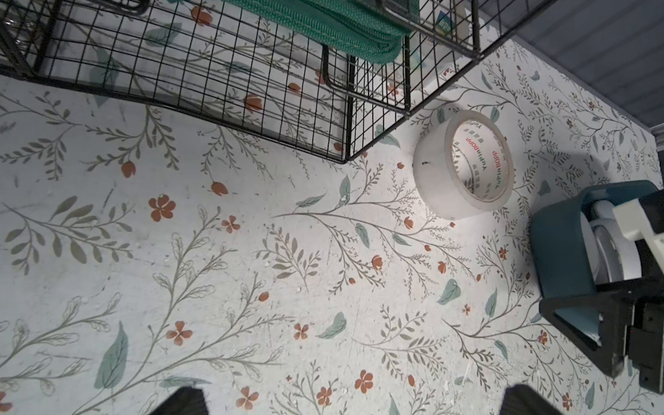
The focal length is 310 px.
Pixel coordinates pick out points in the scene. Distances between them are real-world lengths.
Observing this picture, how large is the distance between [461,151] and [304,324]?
250 millimetres

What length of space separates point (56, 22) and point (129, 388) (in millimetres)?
224

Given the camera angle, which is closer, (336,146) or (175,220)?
(175,220)

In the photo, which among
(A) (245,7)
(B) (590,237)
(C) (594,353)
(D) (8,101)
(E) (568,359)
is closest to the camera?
(A) (245,7)

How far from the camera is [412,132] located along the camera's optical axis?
1.094ft

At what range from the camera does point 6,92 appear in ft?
0.66

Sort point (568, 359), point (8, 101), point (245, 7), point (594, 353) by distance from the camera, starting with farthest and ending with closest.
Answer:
point (568, 359) > point (594, 353) > point (8, 101) > point (245, 7)

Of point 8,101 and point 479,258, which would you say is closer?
point 8,101

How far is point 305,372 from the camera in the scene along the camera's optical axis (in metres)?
0.23

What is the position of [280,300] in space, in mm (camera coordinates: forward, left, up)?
(240, 38, -67)

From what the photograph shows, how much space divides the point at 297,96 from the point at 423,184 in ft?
0.47

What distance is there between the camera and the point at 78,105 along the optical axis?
216 millimetres

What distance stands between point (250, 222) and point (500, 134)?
0.862 feet

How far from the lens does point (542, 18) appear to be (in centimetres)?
46.7

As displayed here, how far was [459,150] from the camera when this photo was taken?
1.167ft

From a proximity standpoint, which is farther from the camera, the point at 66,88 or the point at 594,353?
the point at 594,353

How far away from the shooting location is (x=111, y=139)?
0.717 ft

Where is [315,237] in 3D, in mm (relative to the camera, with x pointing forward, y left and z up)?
(262, 13, -24)

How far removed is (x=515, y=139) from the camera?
40.7 cm

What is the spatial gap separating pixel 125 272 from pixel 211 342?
0.07 metres

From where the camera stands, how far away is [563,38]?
49.0 cm

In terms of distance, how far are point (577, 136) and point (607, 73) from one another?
0.556ft

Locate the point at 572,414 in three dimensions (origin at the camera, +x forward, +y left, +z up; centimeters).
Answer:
(34.4, -28.2, -22.7)
